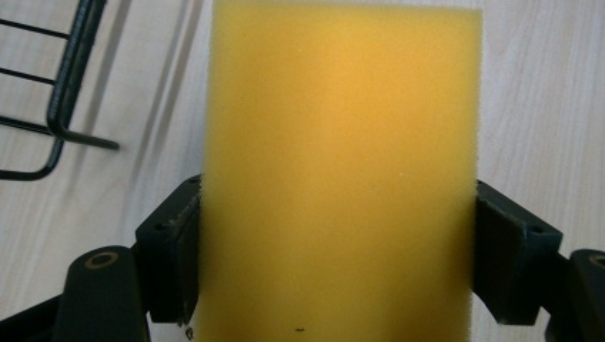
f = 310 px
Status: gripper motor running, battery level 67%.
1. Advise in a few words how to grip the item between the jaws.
Gently, without squeezing too hard.
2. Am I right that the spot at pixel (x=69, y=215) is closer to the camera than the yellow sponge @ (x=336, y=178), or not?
nope
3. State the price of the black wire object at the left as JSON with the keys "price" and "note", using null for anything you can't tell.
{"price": null, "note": "The price can't be told from the photo."}
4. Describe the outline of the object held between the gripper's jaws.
It has a rectangular outline.
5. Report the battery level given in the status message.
The battery level is 67%.
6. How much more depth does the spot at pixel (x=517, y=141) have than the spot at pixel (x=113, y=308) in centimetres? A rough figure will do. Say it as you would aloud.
ten centimetres
